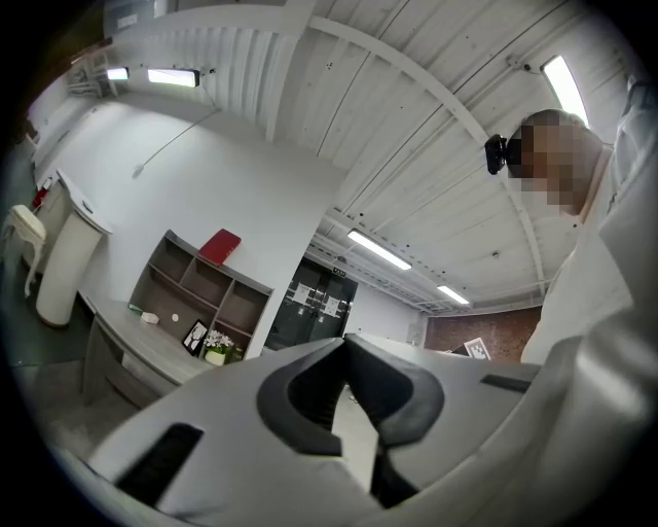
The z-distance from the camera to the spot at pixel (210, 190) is 1.0 m.
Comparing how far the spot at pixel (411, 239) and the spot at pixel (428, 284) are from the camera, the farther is the spot at pixel (428, 284).
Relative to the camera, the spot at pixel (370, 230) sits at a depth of 2.5 m.
